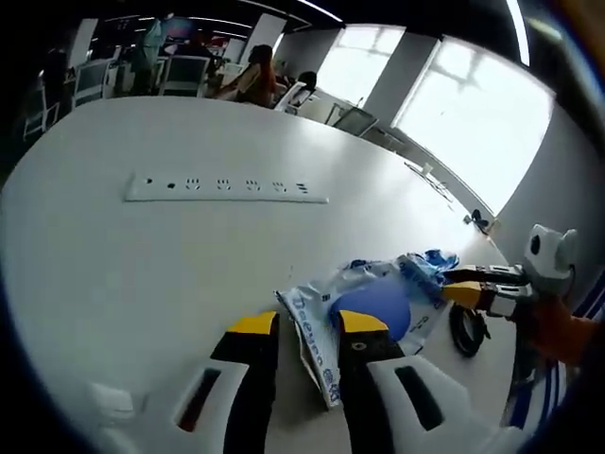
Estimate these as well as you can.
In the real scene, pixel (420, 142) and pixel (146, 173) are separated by 264.3 centimeters, point to point.
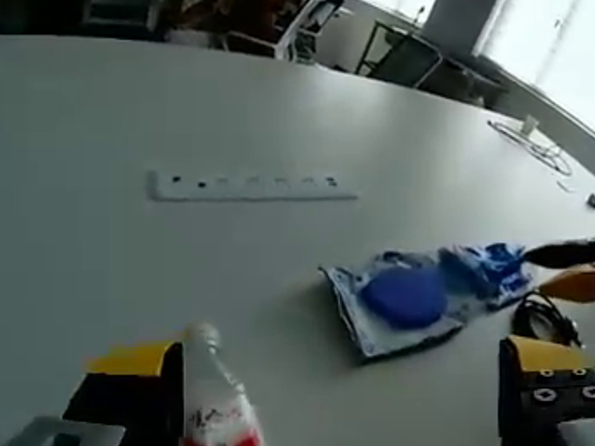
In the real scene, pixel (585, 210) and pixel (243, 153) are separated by 104.8 centimeters, point to point.
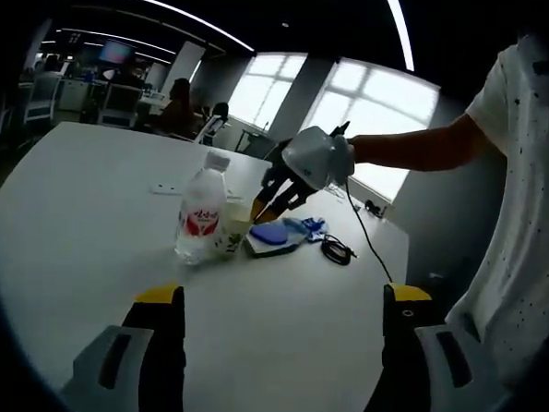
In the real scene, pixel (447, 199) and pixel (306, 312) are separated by 235.6 centimeters, point to point.
